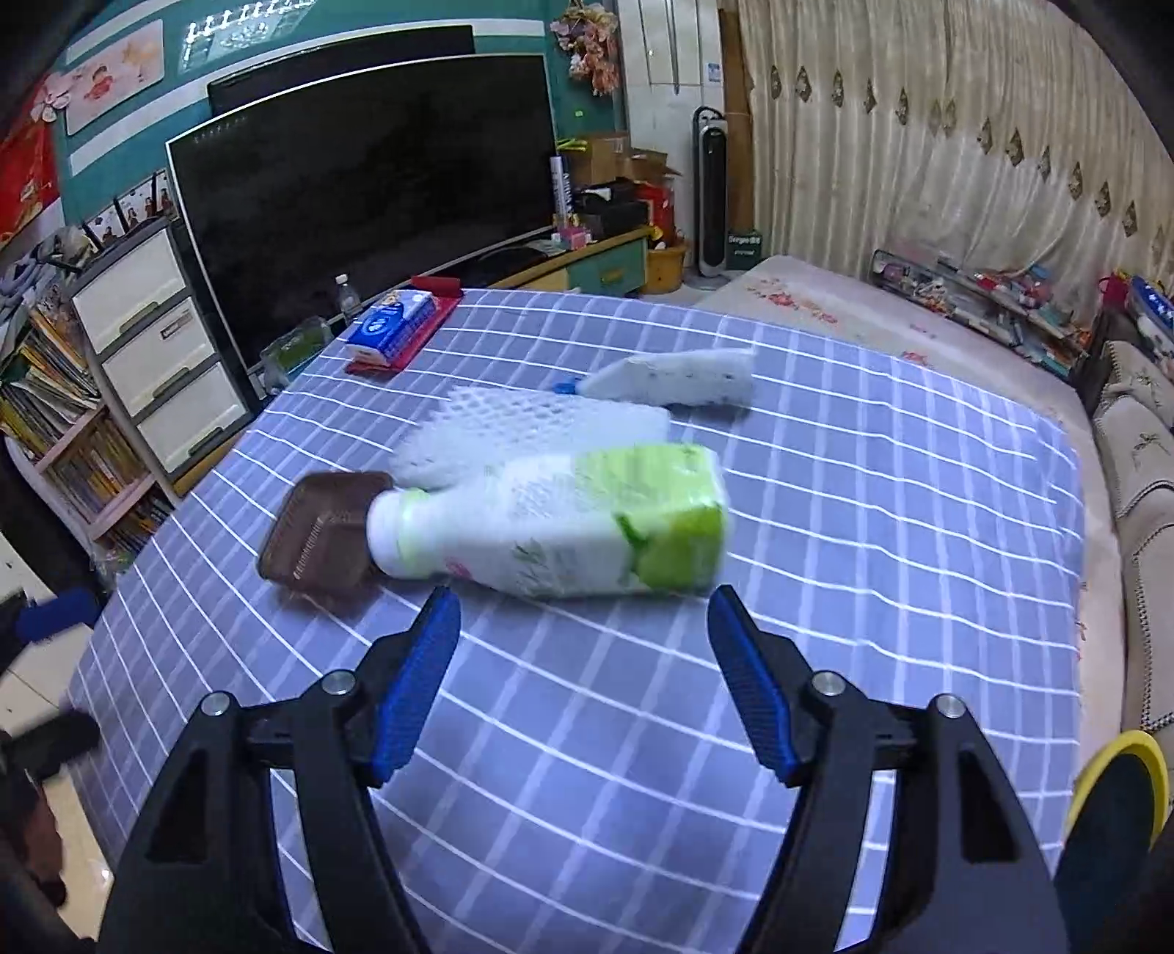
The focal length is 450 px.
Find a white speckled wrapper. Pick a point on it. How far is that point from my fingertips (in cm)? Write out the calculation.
Where the fingertips would meet: pixel (586, 605), depth ≈ 12.9 cm
White speckled wrapper: pixel (679, 378), depth ≈ 25.0 cm
Ahead = object depth - fingertip depth = 25.0 - 12.9 = 12.1 cm
Right of the fingertips ≈ 5.4 cm
Down from the fingertips ≈ -9.5 cm
Straight-line distance = √(ahead² + right² + down²) = √(12.1² + 5.4² + (-9.5)²) = 16.3 cm
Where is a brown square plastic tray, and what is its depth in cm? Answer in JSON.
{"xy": [319, 532], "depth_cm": 22.0}
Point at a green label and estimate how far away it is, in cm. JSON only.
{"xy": [667, 520], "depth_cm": 15.5}
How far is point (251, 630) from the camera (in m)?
0.185
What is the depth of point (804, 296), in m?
1.631
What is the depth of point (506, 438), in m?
0.227
